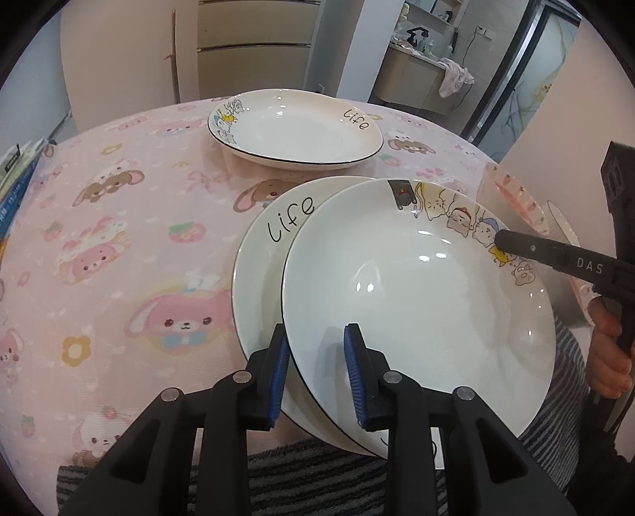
From the camera's point of view, which is nearer: the surface at x=459, y=91 or the surface at x=153, y=329?
=> The surface at x=153, y=329.
Guess how far the surface at x=495, y=376 is from the lens. Round it. Don't use digits.
=> Thirteen centimetres.
In this picture, how far from the camera is the surface at x=381, y=213? Round it. Don't use digits.
=> Eighteen centimetres.
how far between the surface at x=381, y=213 and the surface at x=153, y=329
Round it. Don't use digits.
=> Eighteen centimetres.
Depth estimate for the surface at x=193, y=338, please. Round it. Don't use digits.
=> Thirteen centimetres.
Which one is more distant from the lens: the surface at x=420, y=343 or the surface at x=268, y=362?
=> The surface at x=420, y=343.
